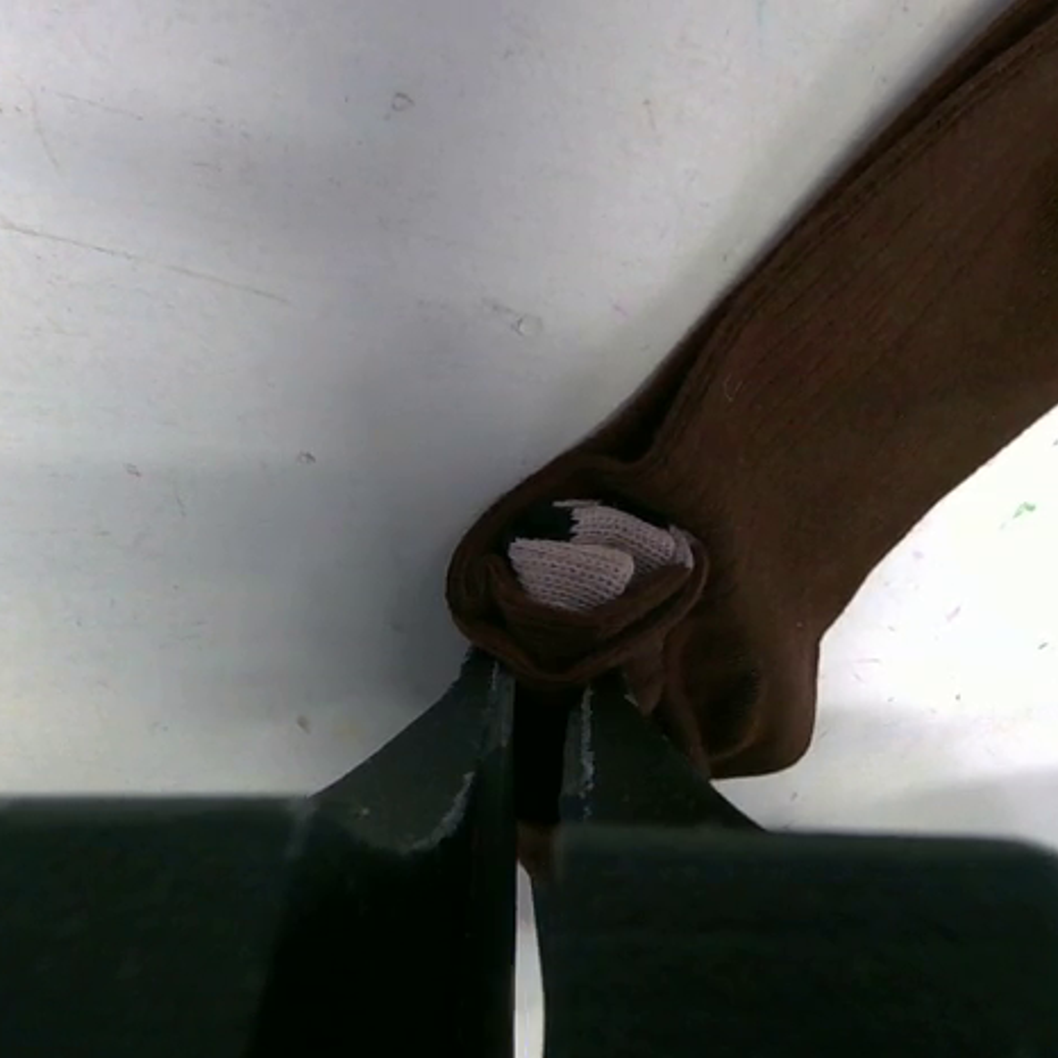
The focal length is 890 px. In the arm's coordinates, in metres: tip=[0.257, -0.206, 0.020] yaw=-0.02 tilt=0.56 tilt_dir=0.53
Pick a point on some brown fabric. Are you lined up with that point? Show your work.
Brown fabric: at (993, 244)
Spot straight below the gripper: (525, 603)
Gap right in the image: about 0.087 m
Gap up in the image: about 0.056 m
Image right, in the arm's axes = (cos(yaw), sin(yaw)) = (cos(-0.02), sin(-0.02)) = (1.000, -0.020)
Image up, in the arm's axes = (-sin(yaw), cos(yaw)) = (0.020, 1.000)
Move = gap right * image right + gap up * image up = 0.087 * (1.000, -0.020) + 0.056 * (0.020, 1.000) = (0.088, 0.054) m
New position = tip + move = (0.257, -0.206) + (0.088, 0.054) = (0.345, -0.152) m
Distance to move = sqrt(0.088^2 + 0.054^2) = 0.103 m
Lined up (within 0.02 m)? 0.103 >= 0.02, so no
